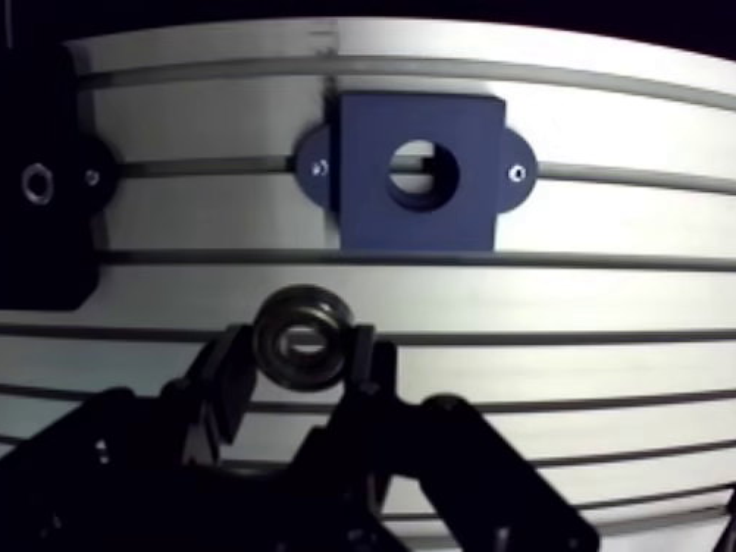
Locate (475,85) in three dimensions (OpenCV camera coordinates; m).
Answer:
(0.051, -0.093, 0.261)

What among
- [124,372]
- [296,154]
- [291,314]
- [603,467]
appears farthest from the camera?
[603,467]

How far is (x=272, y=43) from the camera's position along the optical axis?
0.25m

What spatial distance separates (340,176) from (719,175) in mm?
214

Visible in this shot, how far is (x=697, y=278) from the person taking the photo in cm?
30.0

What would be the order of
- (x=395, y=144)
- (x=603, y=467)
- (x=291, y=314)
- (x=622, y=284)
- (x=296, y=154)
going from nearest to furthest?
1. (x=291, y=314)
2. (x=395, y=144)
3. (x=296, y=154)
4. (x=622, y=284)
5. (x=603, y=467)

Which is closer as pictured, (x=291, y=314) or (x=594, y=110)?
(x=291, y=314)

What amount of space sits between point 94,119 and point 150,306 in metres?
0.11

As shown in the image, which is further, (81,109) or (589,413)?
(589,413)

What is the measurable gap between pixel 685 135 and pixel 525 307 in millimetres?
135

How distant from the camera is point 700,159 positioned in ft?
0.89

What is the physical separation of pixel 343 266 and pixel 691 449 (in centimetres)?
29.6

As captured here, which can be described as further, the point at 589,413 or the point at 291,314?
the point at 589,413

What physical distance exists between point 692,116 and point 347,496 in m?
0.28

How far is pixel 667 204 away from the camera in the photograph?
28.3 centimetres

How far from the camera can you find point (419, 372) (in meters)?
0.33

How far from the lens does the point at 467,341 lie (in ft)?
1.06

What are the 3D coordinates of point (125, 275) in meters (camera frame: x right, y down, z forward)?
(-0.140, -0.001, 0.304)

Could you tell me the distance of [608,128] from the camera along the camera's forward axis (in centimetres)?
26.7

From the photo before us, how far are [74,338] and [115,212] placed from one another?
9.4 centimetres

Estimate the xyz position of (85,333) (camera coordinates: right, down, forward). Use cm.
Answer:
(-17.9, 3.5, 32.3)

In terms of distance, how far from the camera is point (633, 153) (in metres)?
0.27

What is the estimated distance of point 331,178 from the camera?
27.0 centimetres
